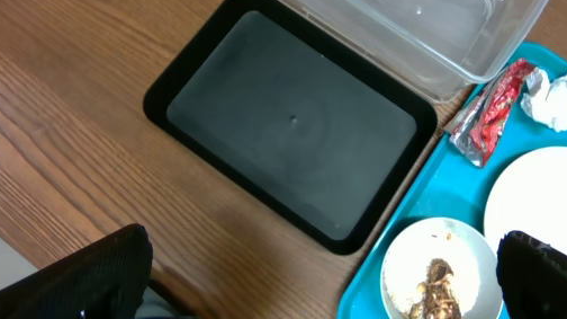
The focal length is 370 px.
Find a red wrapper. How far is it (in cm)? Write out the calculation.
Position in the image: (476, 126)
Endpoints: (461, 150), (534, 69)
Apparent size = sqrt((534 - 461)^2 + (150 - 69)^2) = 109 px
Real size ≈ 12.6 cm
Depth = focal length * real size / apparent size = 370 * 12.6 / 109 = 42.8 cm
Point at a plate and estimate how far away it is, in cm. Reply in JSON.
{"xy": [564, 198], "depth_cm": 40.8}
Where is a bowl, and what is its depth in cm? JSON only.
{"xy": [439, 238], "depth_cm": 38.4}
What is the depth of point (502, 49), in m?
0.35
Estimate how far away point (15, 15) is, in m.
0.42
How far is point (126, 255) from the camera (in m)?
0.08
